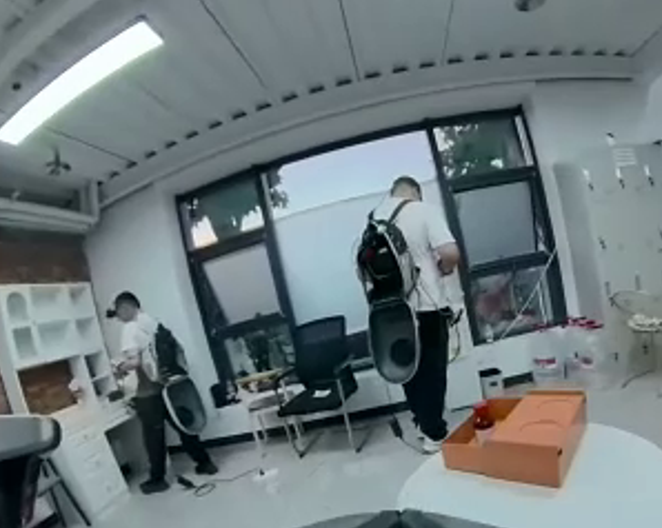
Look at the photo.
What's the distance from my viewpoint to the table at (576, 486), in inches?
Around 14.3 in.
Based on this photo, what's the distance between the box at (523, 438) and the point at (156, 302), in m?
My estimate is 3.580 m.
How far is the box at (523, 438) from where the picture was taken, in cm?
It's roughly 46.1 cm from the lens.
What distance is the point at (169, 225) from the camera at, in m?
Close to 3.485 m.
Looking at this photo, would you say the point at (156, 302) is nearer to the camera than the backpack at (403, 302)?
No.
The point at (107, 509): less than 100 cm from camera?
No.
